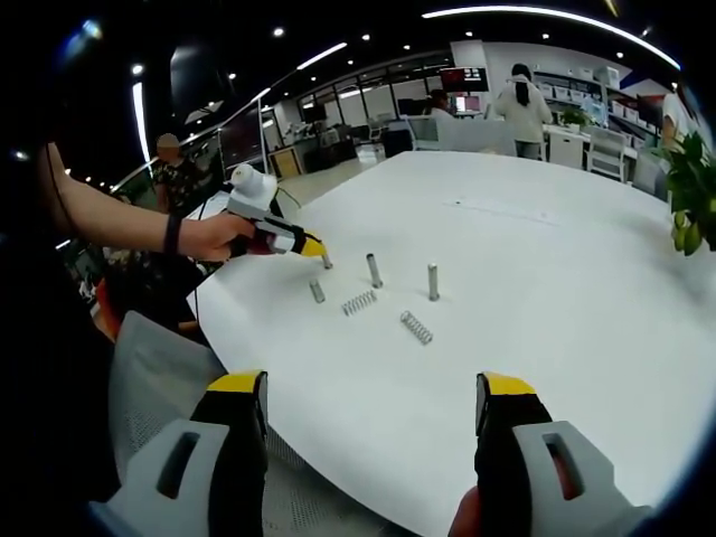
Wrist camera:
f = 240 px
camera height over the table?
24.4cm.
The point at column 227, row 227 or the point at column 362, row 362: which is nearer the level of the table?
The point at column 362, row 362.
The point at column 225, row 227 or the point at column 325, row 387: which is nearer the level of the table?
The point at column 325, row 387.
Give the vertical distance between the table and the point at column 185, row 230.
19.1cm.
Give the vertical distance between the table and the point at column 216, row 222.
17.6cm.
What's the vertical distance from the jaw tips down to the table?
12.0cm.
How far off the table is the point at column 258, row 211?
16.1cm.
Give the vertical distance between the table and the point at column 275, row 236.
11.6cm.
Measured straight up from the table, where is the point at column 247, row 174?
21.8cm.
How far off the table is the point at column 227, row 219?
17.1cm.
